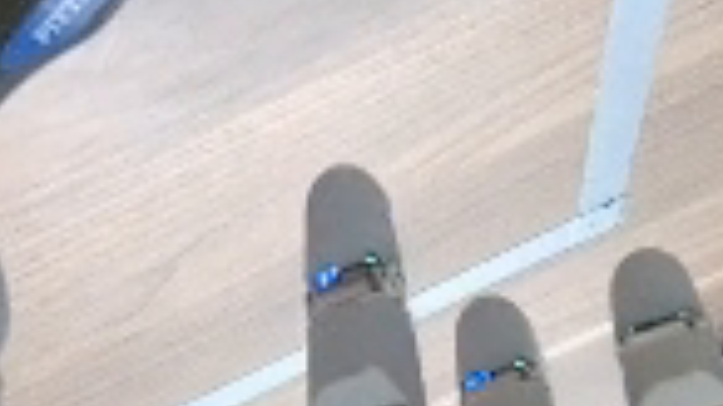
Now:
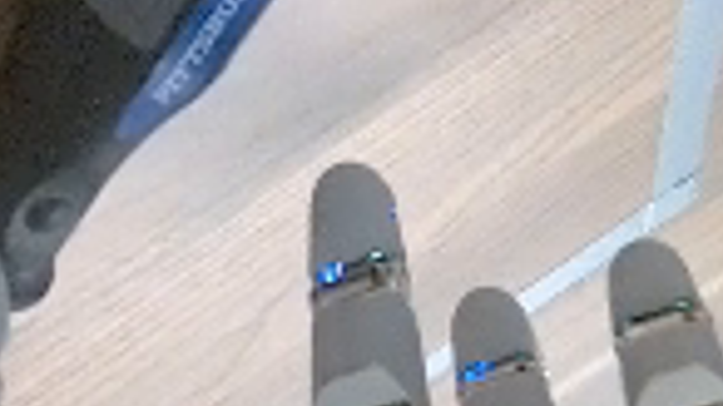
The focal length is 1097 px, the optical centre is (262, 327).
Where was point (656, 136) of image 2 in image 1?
[581, 154]
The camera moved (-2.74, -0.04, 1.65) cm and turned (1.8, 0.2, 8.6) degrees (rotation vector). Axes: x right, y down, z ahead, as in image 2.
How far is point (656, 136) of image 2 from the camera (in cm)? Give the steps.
Same point in image 1: (581, 154)
Lens distortion: small, but non-square pixels can throw off triangulation
Estimated depth ≈ 33.5 cm
